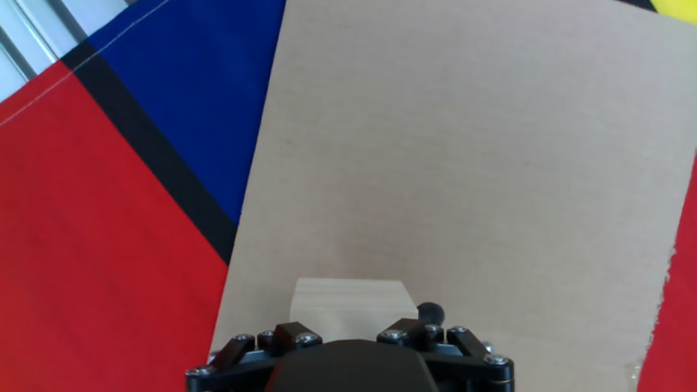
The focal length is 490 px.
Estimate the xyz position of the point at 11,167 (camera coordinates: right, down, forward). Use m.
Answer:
(-0.209, -0.022, 0.301)

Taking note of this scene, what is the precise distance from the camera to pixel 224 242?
314 mm

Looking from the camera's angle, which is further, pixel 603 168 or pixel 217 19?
pixel 603 168

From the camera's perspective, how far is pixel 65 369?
311 millimetres

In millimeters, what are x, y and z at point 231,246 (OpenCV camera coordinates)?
(-78, 28, 315)

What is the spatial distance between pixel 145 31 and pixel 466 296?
0.264m

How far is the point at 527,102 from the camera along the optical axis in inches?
12.70

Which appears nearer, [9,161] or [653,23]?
[9,161]

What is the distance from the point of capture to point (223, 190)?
31.2cm

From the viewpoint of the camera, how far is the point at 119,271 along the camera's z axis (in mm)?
310

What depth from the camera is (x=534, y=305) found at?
0.331m

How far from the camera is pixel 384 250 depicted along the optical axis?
0.322 m

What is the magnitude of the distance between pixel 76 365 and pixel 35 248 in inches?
3.06

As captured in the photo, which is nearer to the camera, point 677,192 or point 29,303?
point 29,303

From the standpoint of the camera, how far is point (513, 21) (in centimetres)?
31.8

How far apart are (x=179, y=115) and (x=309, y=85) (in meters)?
0.084

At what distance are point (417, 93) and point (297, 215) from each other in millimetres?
110

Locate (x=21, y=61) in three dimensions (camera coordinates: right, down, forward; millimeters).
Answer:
(-201, -86, 298)

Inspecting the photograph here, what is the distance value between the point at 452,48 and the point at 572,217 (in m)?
0.137

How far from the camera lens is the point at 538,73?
1.056 ft

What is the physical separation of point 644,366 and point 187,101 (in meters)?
0.353
